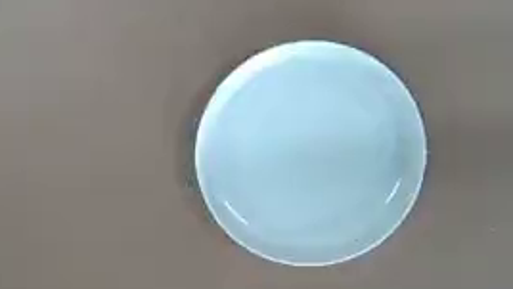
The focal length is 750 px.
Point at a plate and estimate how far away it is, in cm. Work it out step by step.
Pixel: (311, 146)
Endpoints: (196, 153), (425, 153)
Size in the image = 425 − 196 = 229 px
Actual size ≈ 18.5 cm
Depth = focal length × actual size / size in the image = 750 × 18.5 / 229 = 60.6 cm
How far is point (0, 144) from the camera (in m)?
0.624
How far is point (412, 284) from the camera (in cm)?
63.3
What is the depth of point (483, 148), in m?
0.615
